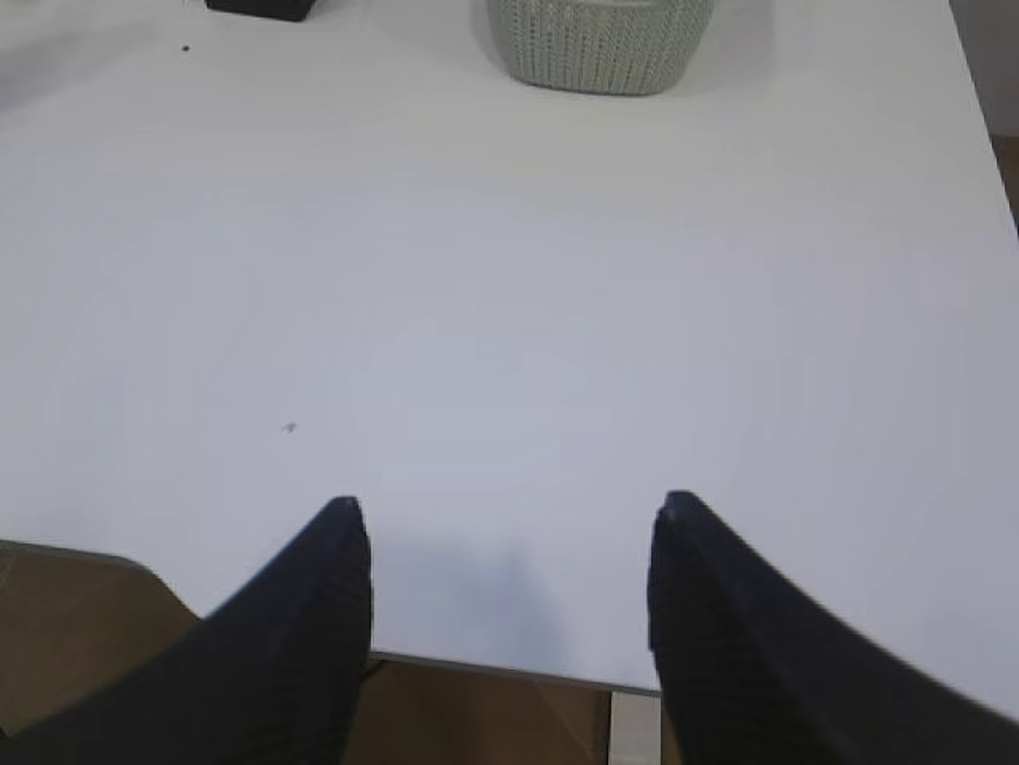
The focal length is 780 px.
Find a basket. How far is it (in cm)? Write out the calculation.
Location: (597, 39)
Edges: (495, 48), (696, 48)
Size in the image = 696 - 495 = 201 px
Physical size ≈ 12.8 cm
Distance from the camera = focal length × physical size / size in the image = 780 × 12.8 / 201 = 49.7 cm
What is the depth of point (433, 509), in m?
0.364
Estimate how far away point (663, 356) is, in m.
0.411
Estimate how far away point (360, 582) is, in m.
0.110
